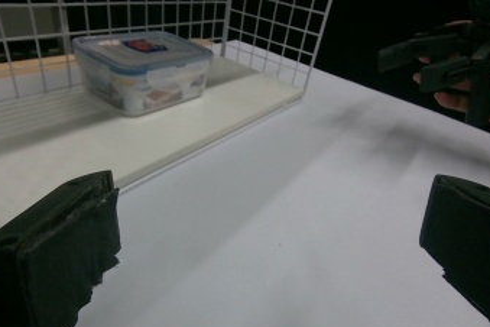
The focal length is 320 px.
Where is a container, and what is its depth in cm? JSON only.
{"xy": [143, 70], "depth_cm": 27.5}
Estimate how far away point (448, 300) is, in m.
0.208
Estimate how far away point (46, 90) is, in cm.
31.7
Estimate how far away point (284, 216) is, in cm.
24.8
